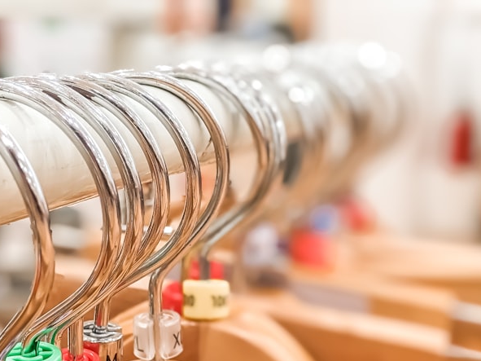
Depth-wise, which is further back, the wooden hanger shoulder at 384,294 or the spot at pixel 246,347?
wooden hanger shoulder at 384,294
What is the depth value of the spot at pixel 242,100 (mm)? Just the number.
328
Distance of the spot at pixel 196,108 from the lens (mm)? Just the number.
298
